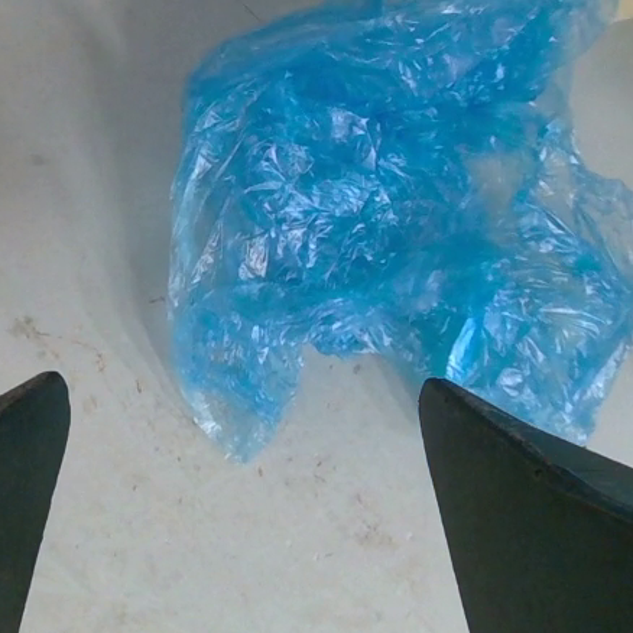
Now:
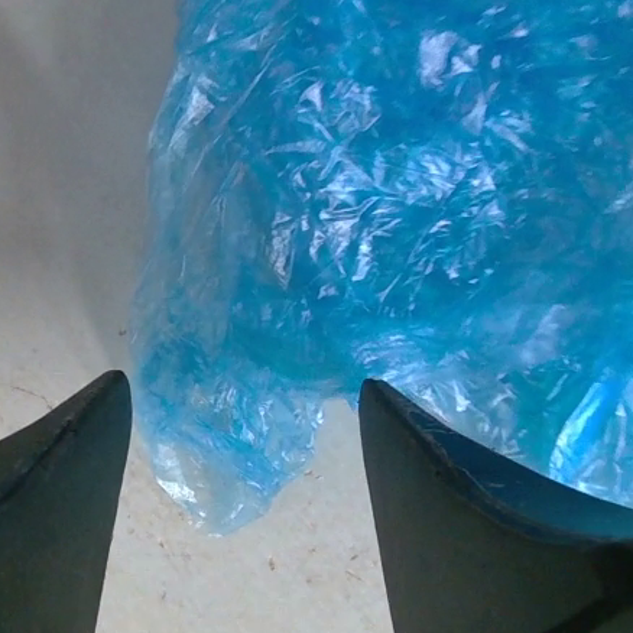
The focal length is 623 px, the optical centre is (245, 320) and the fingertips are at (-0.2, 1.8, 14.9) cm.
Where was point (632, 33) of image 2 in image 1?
[455, 106]
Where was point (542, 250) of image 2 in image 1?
[423, 238]
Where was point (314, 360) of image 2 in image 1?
[288, 320]
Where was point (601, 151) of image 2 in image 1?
[449, 173]
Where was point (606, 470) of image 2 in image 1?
[481, 376]
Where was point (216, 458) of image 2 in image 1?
[234, 398]
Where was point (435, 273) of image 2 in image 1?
[358, 258]
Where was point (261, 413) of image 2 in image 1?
[260, 362]
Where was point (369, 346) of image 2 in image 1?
[321, 307]
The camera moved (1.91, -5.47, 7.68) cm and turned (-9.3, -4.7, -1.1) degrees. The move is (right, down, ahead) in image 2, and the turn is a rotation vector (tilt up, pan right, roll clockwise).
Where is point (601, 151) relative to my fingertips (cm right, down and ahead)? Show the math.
Same point in image 1: (449, 173)
Lens distortion: small
Without the rotation = (449, 173) rotated by (9.3, 4.7, 1.1) degrees = (525, 59)
Parallax in y = 59 - 151 = -92 px
Pixels from centre = 59 - 320 = -261 px
Depth = (focal length * move down - pixels from centre * move ahead) / parallax = (623 * (-5.47) - (-261) * 7.68) / (-92) = (-3407.81 - (-2004.48)) / (-92) = -1403.33 / (-92) = 15.3 cm
Right of the camera = (x - centre x) * depth / focal length = (601 - 245) * 15.3 / 623 = 8.7 cm
Down from the camera = (y - centre y) * depth / focal length = (151 - 320) * 15.3 / 623 = -4.2 cm
From the fingertips = (right, down, depth) - fingertips = (8.7, -4.2, 15.3) - (-0.2, 1.8, 14.9) = (8.9, -6.0, 0.4) cm
Between the fingers? no
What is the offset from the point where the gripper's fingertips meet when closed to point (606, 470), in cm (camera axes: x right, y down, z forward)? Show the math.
Same point in image 1: (481, 376)
Lens distortion: small
Without the rotation = (481, 376) rotated by (9.3, 4.7, 1.1) degrees = (541, 280)
Parallax in y = 280 - 470 = -190 px
Pixels from centre = 280 - 320 = -40 px
Depth = (focal length * move down - pixels from centre * move ahead) / parallax = (623 * (-5.47) - (-40) * 7.68) / (-190) = (-3407.81 - (-307.2)) / (-190) = -3100.61 / (-190) = 16.3 cm
Right of the camera = (x - centre x) * depth / focal length = (606 - 245) * 16.3 / 623 = 9.4 cm
Down from the camera = (y - centre y) * depth / focal length = (470 - 320) * 16.3 / 623 = 3.9 cm
From the fingertips = (right, down, depth) - fingertips = (9.4, 3.9, 16.3) - (-0.2, 1.8, 14.9) = (9.6, 2.1, 1.4) cm
Between the fingers? no
